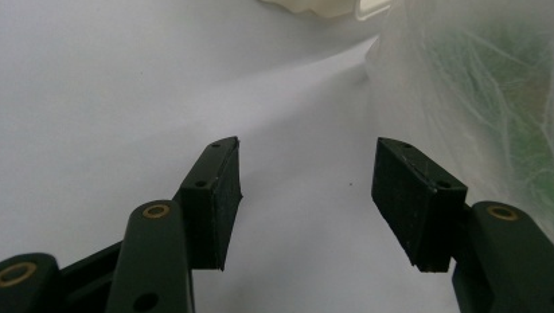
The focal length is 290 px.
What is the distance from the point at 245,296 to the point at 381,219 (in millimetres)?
78

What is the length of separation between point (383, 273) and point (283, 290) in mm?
52

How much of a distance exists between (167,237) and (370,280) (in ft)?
0.36

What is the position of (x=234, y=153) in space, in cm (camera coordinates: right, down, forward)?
(-1.4, -0.1, 9.9)

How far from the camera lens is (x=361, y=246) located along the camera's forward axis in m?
0.14

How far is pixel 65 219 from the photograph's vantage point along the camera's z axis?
110 mm

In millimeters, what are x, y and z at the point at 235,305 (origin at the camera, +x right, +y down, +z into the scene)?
(-16, 60, 117)

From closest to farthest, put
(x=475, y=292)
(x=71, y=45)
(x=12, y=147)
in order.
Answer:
1. (x=475, y=292)
2. (x=12, y=147)
3. (x=71, y=45)

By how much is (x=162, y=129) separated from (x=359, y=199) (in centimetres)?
10.3

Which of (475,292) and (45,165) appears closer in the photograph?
(475,292)

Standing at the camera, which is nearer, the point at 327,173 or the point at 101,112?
the point at 101,112

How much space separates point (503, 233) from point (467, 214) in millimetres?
11

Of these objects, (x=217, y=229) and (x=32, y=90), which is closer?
(x=217, y=229)

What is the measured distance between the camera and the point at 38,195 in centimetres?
11.0

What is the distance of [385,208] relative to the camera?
97mm

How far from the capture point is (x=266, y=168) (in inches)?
5.61

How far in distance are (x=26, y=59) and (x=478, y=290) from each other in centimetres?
17.9

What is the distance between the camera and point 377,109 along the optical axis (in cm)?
17.7

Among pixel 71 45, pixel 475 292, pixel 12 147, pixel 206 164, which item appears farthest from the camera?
pixel 71 45

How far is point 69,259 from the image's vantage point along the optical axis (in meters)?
0.11

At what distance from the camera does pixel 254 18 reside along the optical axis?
0.17 metres

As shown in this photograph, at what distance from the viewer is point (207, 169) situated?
82 millimetres

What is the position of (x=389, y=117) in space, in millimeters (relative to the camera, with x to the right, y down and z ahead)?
(69, -24, 177)
